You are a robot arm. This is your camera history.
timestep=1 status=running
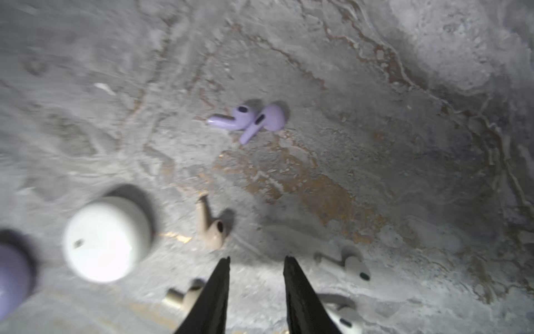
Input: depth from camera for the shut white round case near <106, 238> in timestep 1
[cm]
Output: Roughly 11.1 cm.
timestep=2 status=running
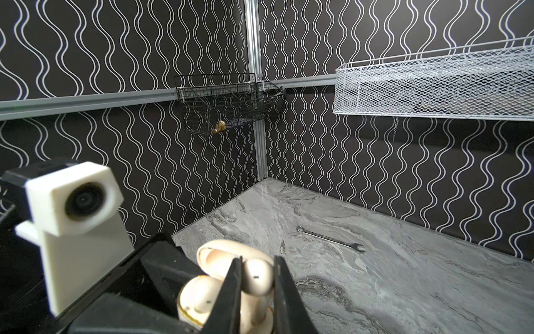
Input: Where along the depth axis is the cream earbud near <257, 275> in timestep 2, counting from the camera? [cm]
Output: Roughly 8.6 cm.
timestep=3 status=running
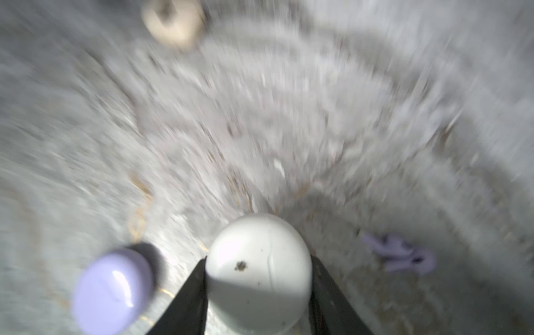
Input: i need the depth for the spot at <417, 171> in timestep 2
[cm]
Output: Roughly 53.5 cm.
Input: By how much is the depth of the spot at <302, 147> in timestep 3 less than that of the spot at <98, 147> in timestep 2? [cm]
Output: 29.9 cm.
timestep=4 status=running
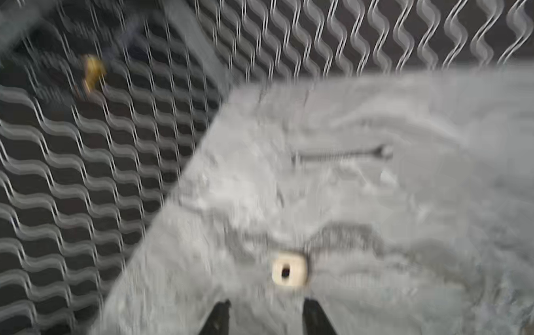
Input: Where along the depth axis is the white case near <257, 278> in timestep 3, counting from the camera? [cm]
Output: Roughly 7.5 cm.
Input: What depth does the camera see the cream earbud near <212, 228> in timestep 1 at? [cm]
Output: Roughly 12.9 cm.
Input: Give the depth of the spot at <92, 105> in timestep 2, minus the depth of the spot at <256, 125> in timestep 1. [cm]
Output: 30.1 cm.
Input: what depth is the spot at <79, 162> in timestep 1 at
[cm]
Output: Roughly 13.1 cm.
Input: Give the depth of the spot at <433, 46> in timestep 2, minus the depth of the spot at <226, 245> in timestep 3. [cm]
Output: 36.8 cm.
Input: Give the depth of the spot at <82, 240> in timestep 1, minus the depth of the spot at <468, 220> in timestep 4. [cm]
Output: -23.2 cm.
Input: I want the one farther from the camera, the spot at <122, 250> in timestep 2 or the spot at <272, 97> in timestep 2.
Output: The spot at <272, 97> in timestep 2.
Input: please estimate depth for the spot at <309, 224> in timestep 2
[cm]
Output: Roughly 57.6 cm.
